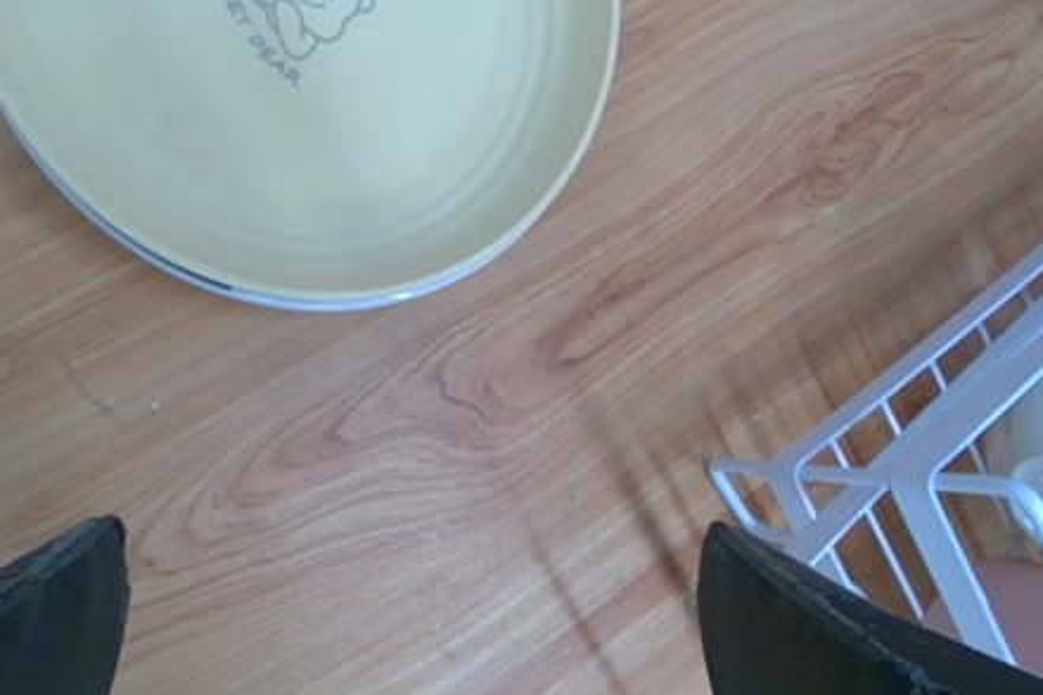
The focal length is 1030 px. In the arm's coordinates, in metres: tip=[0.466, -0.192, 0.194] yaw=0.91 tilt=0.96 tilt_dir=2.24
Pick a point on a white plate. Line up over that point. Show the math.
White plate: at (295, 29)
Where the gripper would land: (228, 503)
Gap right in the picture ≈ 0.015 m
Gap up in the picture ≈ 0.146 m
Picture right, in the arm's axes = (cos(yaw), sin(yaw)) = (cos(0.91), sin(0.91)) = (0.614, 0.790)
Picture up, in the arm's axes = (-sin(yaw), cos(yaw)) = (-0.790, 0.614)
Move = gap right × picture right + gap up × picture up = 0.015 × (0.614, 0.790) + 0.146 × (-0.790, 0.614) = (-0.106, 0.101) m
New position = tip + move = (0.466, -0.192) + (-0.106, 0.101) = (0.360, -0.091) m
Length of the move = √((-0.106)² + 0.101²) = 0.146 m
Lined up before the move (within 0.02 m)? 0.146 ≥ 0.02, so no
